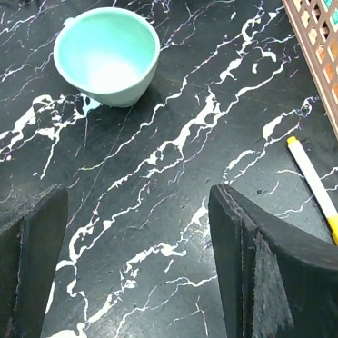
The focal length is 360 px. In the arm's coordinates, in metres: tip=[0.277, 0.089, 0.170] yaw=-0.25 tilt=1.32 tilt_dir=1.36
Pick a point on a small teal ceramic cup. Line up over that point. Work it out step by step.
Small teal ceramic cup: pixel (107, 55)
Spot straight below the gripper: (175, 251)
Offset right in the image ~ -0.057 m
Offset up in the image ~ 0.184 m
Image right, in the arm's axes = (cos(yaw), sin(yaw)) = (cos(-0.25), sin(-0.25)) = (0.969, -0.247)
Image up, in the arm's axes = (-sin(yaw), cos(yaw)) = (0.247, 0.969)
Move = offset right * image right + offset up * image up = -0.057 * (0.969, -0.247) + 0.184 * (0.247, 0.969) = (-0.010, 0.192) m
Goal = tip + move = (0.277, 0.089) + (-0.010, 0.192) = (0.267, 0.281) m
Length of the move = sqrt((-0.010)**2 + 0.192**2) = 0.192 m
Already lined up (within 0.02 m)? 0.192 >= 0.02, so no
